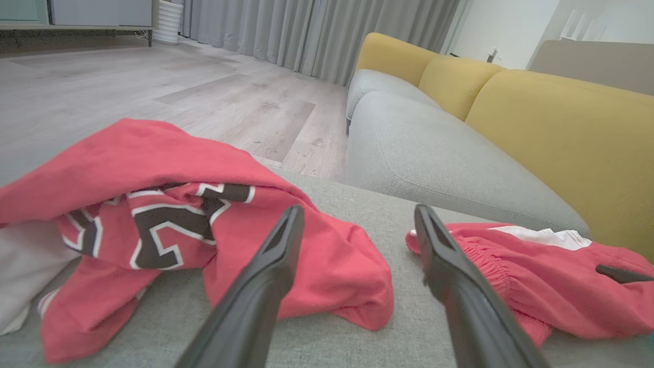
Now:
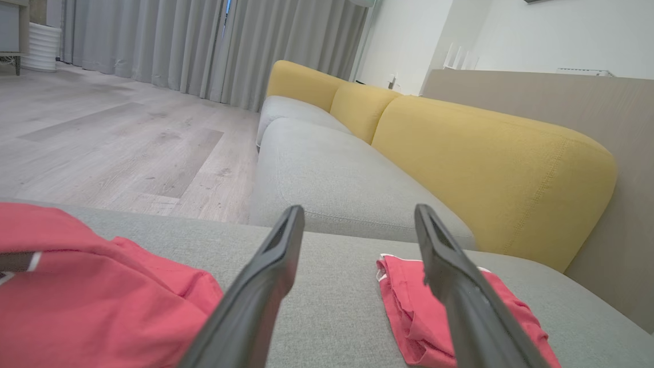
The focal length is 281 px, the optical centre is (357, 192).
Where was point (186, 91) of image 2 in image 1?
[282, 64]
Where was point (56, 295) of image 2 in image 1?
[264, 227]
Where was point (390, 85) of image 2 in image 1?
[489, 58]
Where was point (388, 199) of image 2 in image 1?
[496, 180]
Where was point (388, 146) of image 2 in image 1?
[486, 125]
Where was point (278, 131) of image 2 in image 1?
[374, 104]
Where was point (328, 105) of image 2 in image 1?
[416, 79]
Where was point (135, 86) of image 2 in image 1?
[240, 59]
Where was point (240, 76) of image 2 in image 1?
[330, 50]
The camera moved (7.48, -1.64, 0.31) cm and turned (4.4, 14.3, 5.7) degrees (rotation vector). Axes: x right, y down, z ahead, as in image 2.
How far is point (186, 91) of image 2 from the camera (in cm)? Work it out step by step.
Match in image 1: (282, 64)
Lens distortion: small
Without the rotation = (282, 64) rotated by (-4.4, -14.3, -5.7) degrees = (191, 89)
Shift in x = 191 - 186 = 5 px, too small to triangulate
Depth ≈ 303.8 cm
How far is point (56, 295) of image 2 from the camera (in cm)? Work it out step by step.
Match in image 1: (264, 227)
Lens distortion: too large to triangulate
Depth ≈ 14.8 cm
